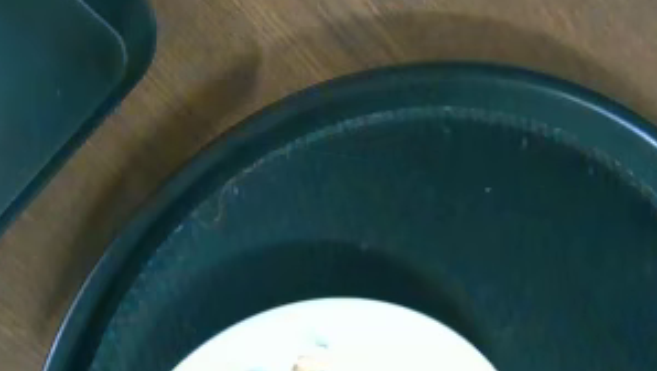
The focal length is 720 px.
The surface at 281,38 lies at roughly 12.0 inches from the camera.
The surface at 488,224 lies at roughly 12.8 inches from the camera.
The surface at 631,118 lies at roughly 13.0 inches from the camera.
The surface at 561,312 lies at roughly 13.1 inches from the camera.
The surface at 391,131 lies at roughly 12.3 inches from the camera.
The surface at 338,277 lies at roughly 12.0 inches from the camera.
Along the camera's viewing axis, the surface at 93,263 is 11.0 inches out.
